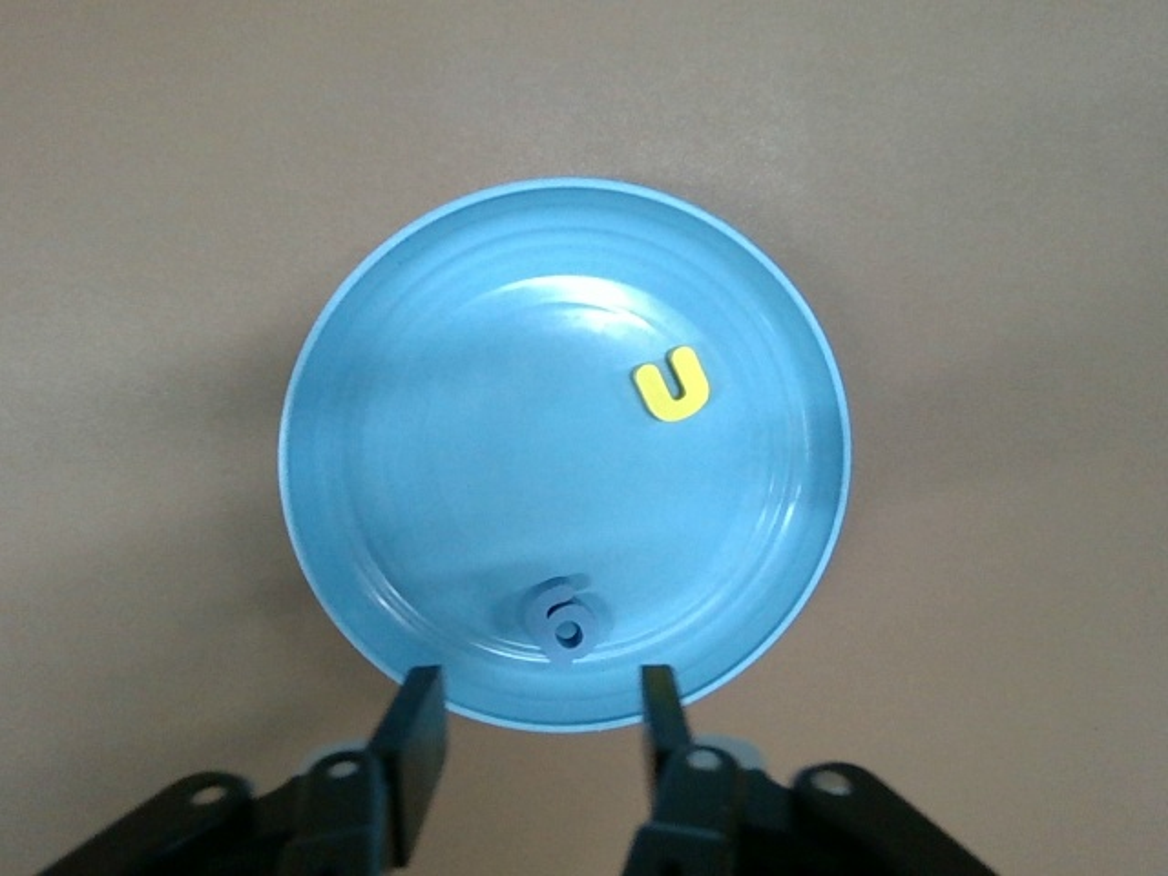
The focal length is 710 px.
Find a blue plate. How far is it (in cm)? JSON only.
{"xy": [533, 519], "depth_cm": 26.8}
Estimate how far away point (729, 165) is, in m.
0.251
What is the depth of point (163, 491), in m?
0.261
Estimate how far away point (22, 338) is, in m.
0.247
